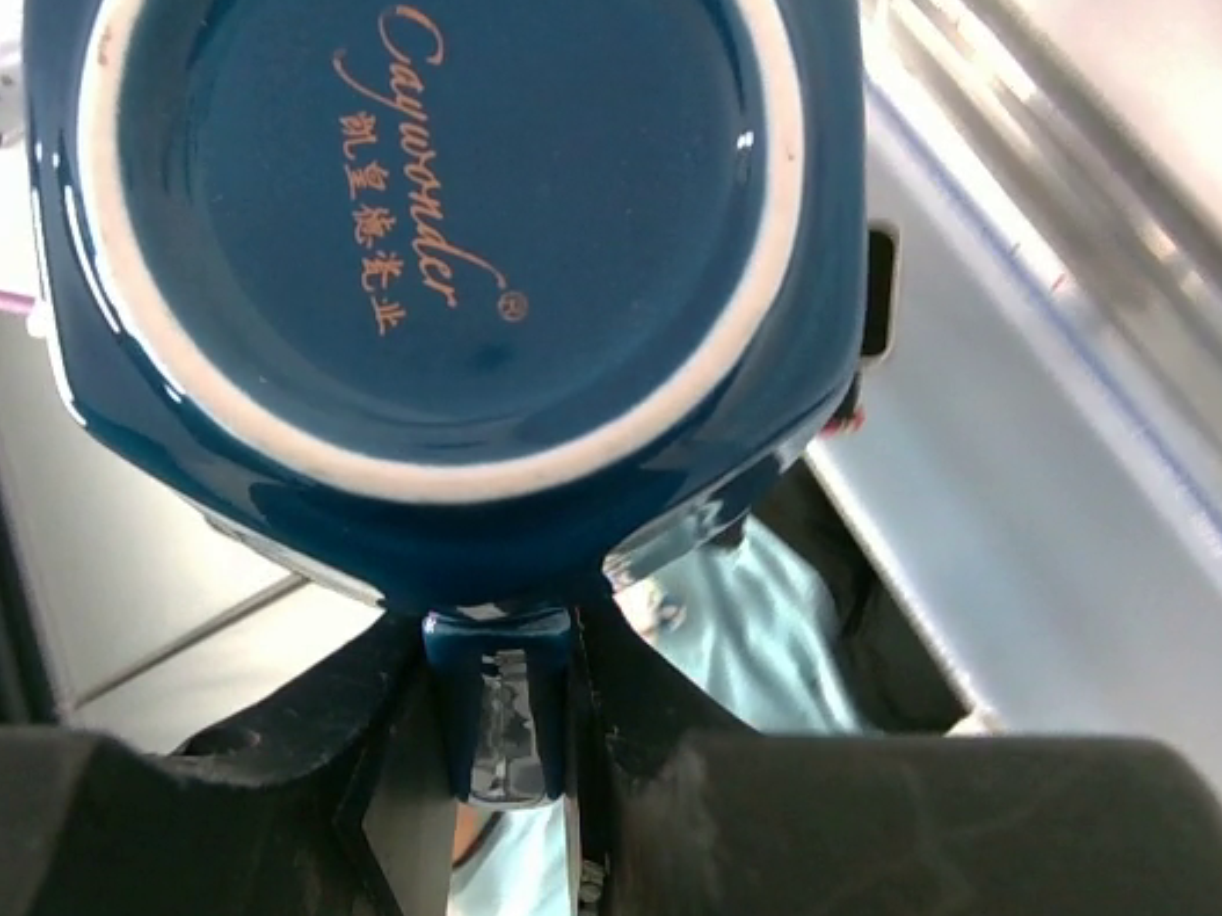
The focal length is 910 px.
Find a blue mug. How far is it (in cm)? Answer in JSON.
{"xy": [448, 214], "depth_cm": 7.9}
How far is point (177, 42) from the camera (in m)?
0.08
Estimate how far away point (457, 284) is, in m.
0.08
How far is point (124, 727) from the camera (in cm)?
271.0
